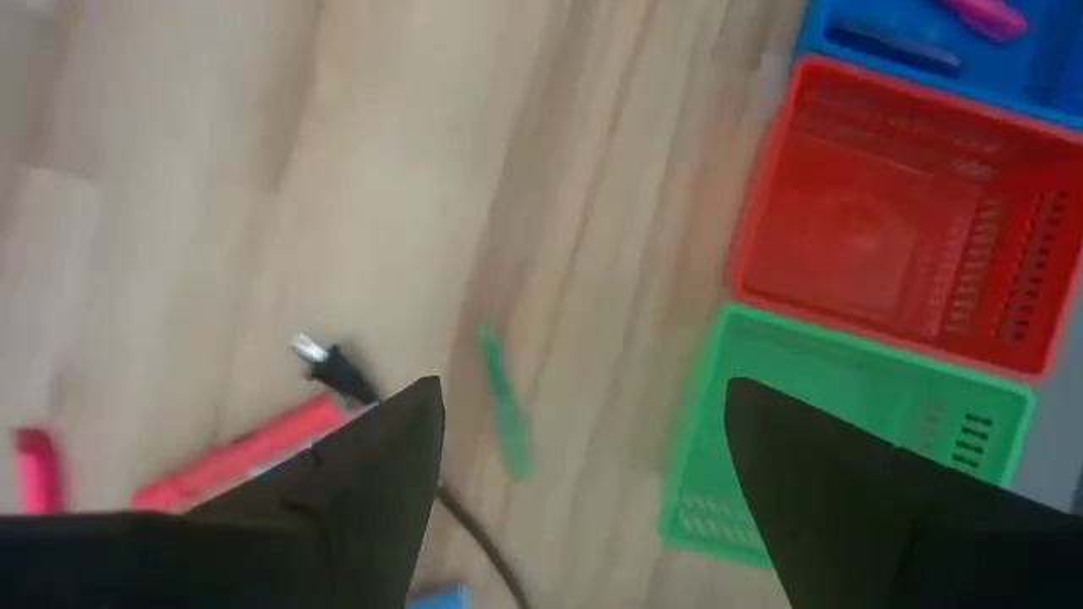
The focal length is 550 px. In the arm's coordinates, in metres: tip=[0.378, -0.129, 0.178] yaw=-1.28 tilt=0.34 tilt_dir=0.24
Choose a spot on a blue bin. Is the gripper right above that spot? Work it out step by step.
Blue bin: at (948, 34)
Going straight down, the gripper lands at: (549, 336)
Error right in the image ≈ 0.219 m
Error up in the image ≈ 0.165 m
Image right, in the arm's axes = (cos(yaw), sin(yaw)) = (cos(-1.28), sin(-1.28)) = (0.287, -0.958)
Image up, in the arm's axes = (-sin(yaw), cos(yaw)) = (0.958, 0.287)
Move = error right × image right + error up × image up = 0.219 × (0.287, -0.958) + 0.165 × (0.958, 0.287) = (0.221, -0.162) m
Goal = tip + move = (0.378, -0.129) + (0.221, -0.162) = (0.599, -0.291) m
Length of the move = √(0.221² + (-0.162)²) = 0.274 m
Lined up (within 0.02 m)? 0.274 ≥ 0.02, so no
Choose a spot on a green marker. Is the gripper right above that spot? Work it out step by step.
Green marker: at (505, 403)
Going straight down, the gripper lands at: (549, 336)
Error right in the image ≈ -0.024 m
Error up in the image ≈ -0.037 m
Image right, in the arm's axes = (cos(yaw), sin(yaw)) = (cos(-1.28), sin(-1.28)) = (0.287, -0.958)
Image up, in the arm's axes = (-sin(yaw), cos(yaw)) = (0.958, 0.287)
Move = error right × image right + error up × image up = -0.024 × (0.287, -0.958) + (-0.037) × (0.958, 0.287) = (-0.042, 0.012) m
Goal = tip + move = (0.378, -0.129) + (-0.042, 0.012) = (0.336, -0.117) m
Length of the move = √((-0.042)² + 0.012²) = 0.044 m
Lined up (within 0.02 m)? 0.044 ≥ 0.02, so no
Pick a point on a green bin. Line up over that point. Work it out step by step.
Green bin: at (860, 388)
Going straight down, the gripper lands at: (549, 336)
Error right in the image ≈ 0.174 m
Error up in the image ≈ -0.029 m
Image right, in the arm's axes = (cos(yaw), sin(yaw)) = (cos(-1.28), sin(-1.28)) = (0.287, -0.958)
Image up, in the arm's axes = (-sin(yaw), cos(yaw)) = (0.958, 0.287)
Move = error right × image right + error up × image up = 0.174 × (0.287, -0.958) + (-0.029) × (0.958, 0.287) = (0.022, -0.175) m
Goal = tip + move = (0.378, -0.129) + (0.022, -0.175) = (0.400, -0.304) m
Length of the move = √(0.022² + (-0.175)²) = 0.176 m
Lined up before the move (within 0.02 m)? 0.176 ≥ 0.02, so no
